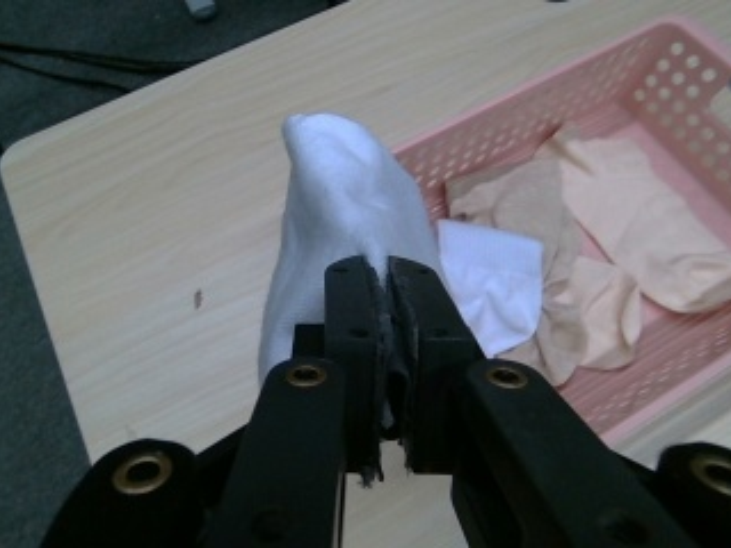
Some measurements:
Estimate how far from the lens the sock located at x=336, y=218 is.
A. 7 centimetres B. 23 centimetres C. 13 centimetres
Answer: C.
Of the two, the point at x=496, y=33 and the point at x=414, y=487, which one is farther back?
A. the point at x=414, y=487 B. the point at x=496, y=33
Answer: B.
So how far away from us is the point at x=435, y=39 in this picture?
A. 91 centimetres B. 47 centimetres
Answer: B.
Give the depth of the point at x=645, y=39 relative to the camera.
A. 11 centimetres B. 25 centimetres C. 17 centimetres D. 38 centimetres
Answer: D.
What is the depth value of the point at x=209, y=170?
A. 42 centimetres B. 66 centimetres
Answer: A.
